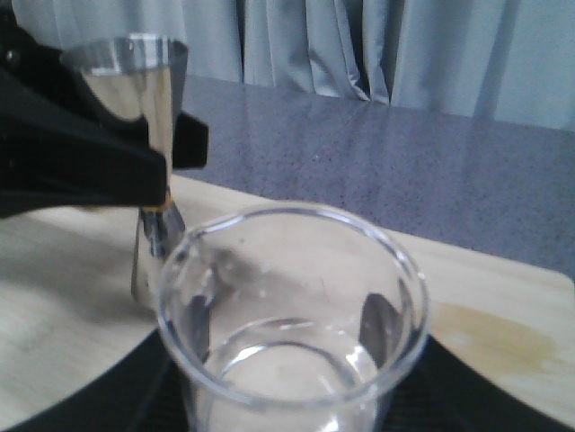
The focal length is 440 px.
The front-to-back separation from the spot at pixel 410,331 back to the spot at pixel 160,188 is 81 mm.
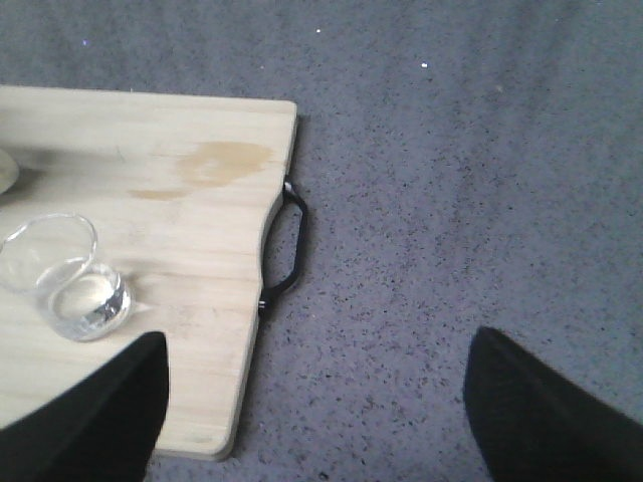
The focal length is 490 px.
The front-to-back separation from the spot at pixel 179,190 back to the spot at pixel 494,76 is 109 mm.
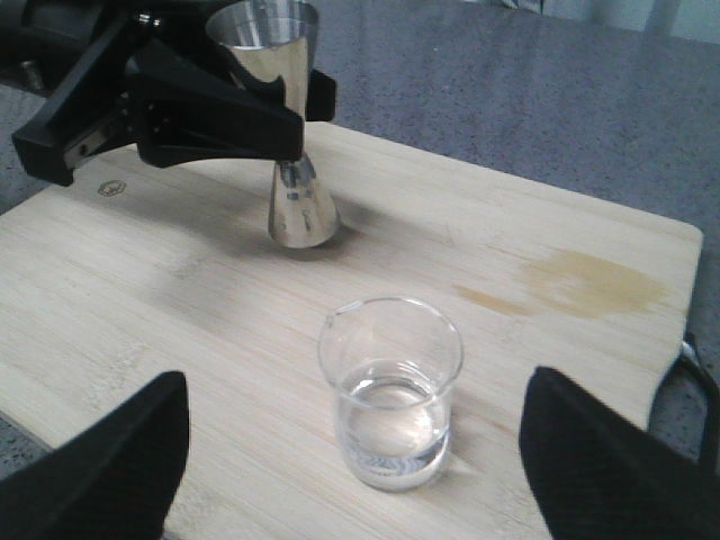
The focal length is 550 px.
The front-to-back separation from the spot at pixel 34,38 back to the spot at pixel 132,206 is 103 mm.
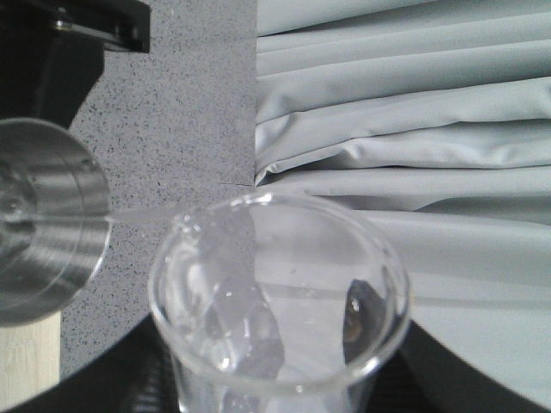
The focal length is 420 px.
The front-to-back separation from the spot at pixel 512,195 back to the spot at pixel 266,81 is 110 mm.
